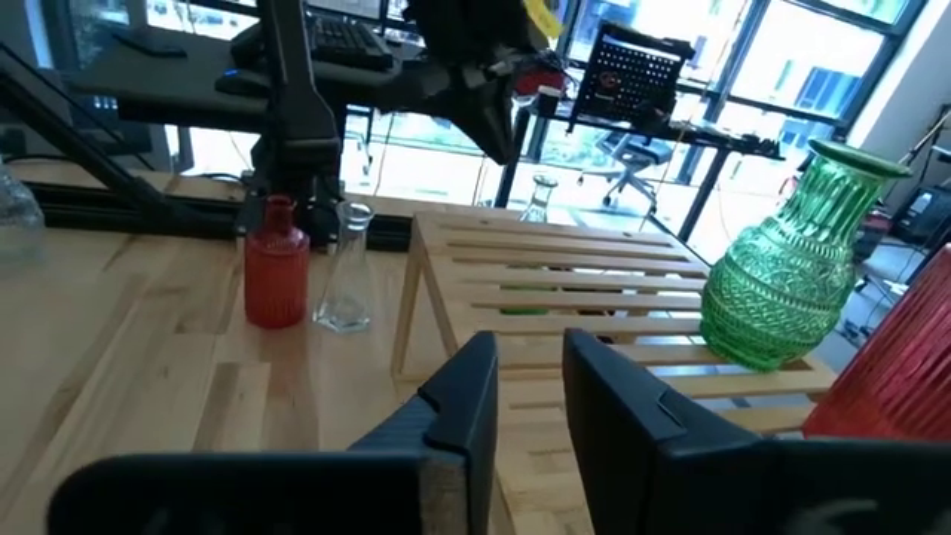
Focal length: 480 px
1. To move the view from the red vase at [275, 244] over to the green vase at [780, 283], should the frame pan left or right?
Right.
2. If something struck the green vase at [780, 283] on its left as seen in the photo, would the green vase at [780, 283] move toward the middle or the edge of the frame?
The edge.
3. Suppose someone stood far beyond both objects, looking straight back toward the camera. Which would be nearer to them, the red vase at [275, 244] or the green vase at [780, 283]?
The red vase.
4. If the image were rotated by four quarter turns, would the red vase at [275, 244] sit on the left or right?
Left.
